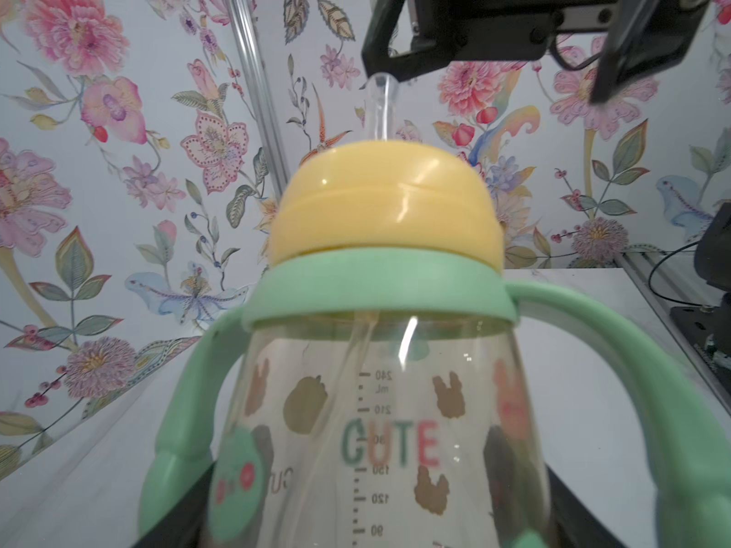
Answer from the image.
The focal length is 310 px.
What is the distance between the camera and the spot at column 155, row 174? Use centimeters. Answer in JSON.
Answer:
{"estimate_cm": 56.9}
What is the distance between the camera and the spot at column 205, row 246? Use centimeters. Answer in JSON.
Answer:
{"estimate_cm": 65.8}
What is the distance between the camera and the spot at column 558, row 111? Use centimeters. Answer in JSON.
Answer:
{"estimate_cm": 51.6}
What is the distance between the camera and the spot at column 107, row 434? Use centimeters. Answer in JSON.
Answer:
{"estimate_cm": 40.1}
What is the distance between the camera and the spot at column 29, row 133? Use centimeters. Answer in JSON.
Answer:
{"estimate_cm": 43.3}
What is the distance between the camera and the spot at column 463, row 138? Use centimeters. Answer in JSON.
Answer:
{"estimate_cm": 60.0}
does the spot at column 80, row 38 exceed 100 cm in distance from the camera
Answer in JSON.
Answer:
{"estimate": false}
